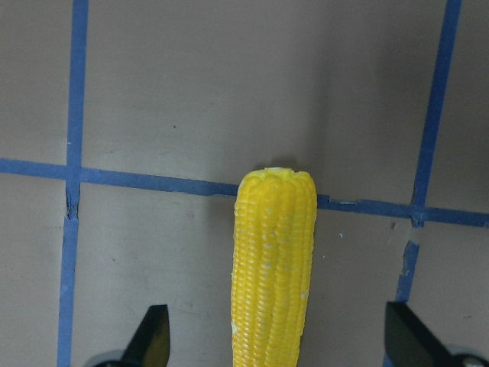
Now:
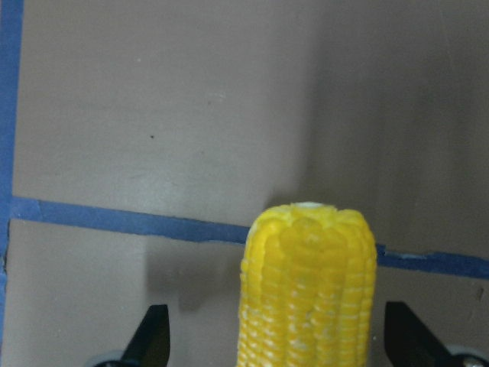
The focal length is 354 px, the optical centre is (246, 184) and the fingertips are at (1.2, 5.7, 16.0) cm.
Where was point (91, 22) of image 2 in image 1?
[132, 51]
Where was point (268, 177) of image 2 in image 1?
[252, 153]
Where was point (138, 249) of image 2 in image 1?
[167, 201]
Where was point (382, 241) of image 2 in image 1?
[328, 193]
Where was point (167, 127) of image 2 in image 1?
[184, 120]
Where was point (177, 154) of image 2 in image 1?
[191, 138]
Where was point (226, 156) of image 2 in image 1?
[224, 138]
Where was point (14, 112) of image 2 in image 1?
[82, 112]
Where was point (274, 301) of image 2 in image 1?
[254, 223]
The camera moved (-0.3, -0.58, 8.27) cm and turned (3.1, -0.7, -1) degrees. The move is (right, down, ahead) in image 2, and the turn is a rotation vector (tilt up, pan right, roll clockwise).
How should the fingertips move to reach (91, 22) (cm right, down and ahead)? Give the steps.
Same point in image 1: (132, 51)
Lens distortion: small
With the camera's turn undone = (132, 51) rotated by (-3.1, 0.7, 1) degrees = (141, 71)
Disparity in x = 141 − 91 = 50 px
Pixels from centre = 141 − 246 = -105 px
Depth = (focal length × move right − pixels from centre × move ahead) ÷ disparity = (354 × (-0.3) − (-105) × 8.27) ÷ 50 = (-106.2 − (-868.35)) ÷ 50 = 762.15 ÷ 50 = 15.2 cm
Right of the camera = (x − centre x) × depth ÷ focal length = (91 − 246) × 15.2 ÷ 354 = -6.7 cm
Down from the camera = (y − centre y) × depth ÷ focal length = (22 − 184) × 15.2 ÷ 354 = -7.0 cm
Offset = (right, down, depth) − fingertips = (-6.7, -7.0, 15.2) − (1.2, 5.7, 16.0) = (-7.9, -12.7, -0.8) cm
Between the fingers? no
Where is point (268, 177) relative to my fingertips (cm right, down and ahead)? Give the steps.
Same point in image 1: (252, 153)
Lens distortion: small, but the point shifts too little to triangulate reliably
Depth by eye ≈ 15.9 cm
Right of the camera = (x − centre x) × depth ÷ focal length = (268 − 246) × 15.9 ÷ 354 = 1.0 cm
Down from the camera = (y − centre y) × depth ÷ focal length = (177 − 184) × 15.9 ÷ 354 = -0.3 cm
Offset = (right, down, depth) − fingertips = (1.0, -0.3, 15.9) − (1.2, 5.7, 16.0) = (-0.2, -6.0, -0.1) cm
Between the fingers? no
